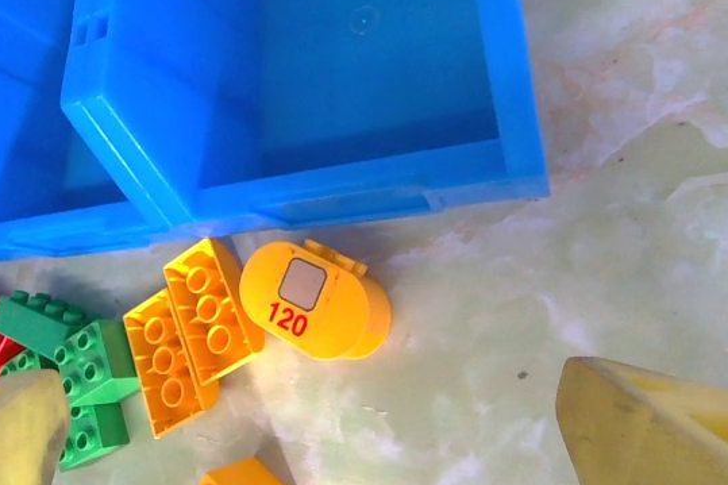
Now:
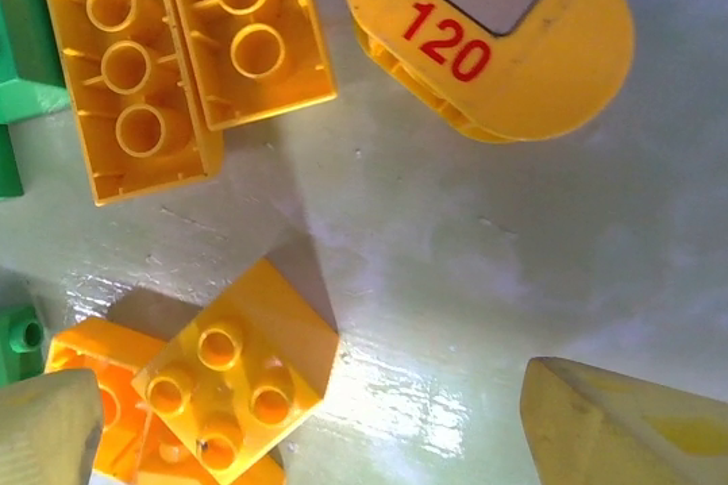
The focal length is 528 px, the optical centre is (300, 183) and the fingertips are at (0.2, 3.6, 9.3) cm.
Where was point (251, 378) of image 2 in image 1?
out of view
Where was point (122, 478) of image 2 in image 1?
out of view
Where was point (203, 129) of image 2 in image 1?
[198, 385]
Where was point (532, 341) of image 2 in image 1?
[415, 484]
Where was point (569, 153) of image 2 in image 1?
[400, 355]
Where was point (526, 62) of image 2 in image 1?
[322, 320]
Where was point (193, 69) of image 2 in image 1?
[191, 355]
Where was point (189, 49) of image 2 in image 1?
[188, 345]
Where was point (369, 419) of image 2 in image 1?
out of view
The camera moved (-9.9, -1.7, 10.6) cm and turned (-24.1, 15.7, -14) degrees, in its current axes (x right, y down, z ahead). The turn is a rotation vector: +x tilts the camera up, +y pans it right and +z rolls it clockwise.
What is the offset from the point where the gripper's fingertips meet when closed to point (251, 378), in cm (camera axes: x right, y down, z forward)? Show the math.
Match in image 1: out of view, so can't triangulate
Depth by eye: about 11.2 cm
Right of the camera = (x - centre x) * depth / focal length = (251 - 300) * 11.2 / 528 = -1.0 cm
Down from the camera = (y - centre y) * depth / focal length = (378 - 183) * 11.2 / 528 = 4.1 cm
From the fingertips = (right, down, depth) - fingertips = (-1.0, 4.1, 11.2) - (0.2, 3.6, 9.3) = (-1.2, 0.5, 1.9) cm
Is that point where the fingertips would close? no
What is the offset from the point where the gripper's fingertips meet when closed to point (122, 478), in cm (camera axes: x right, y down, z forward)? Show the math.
Match in image 1: out of view, so can't triangulate
Depth by eye: about 13.6 cm
Right of the camera: about -4.7 cm
Down from the camera: about 7.7 cm
From the fingertips = (right, down, depth) - fingertips = (-4.7, 7.7, 13.6) - (0.2, 3.6, 9.3) = (-4.9, 4.1, 4.3) cm
Is that point where the fingertips would close? no
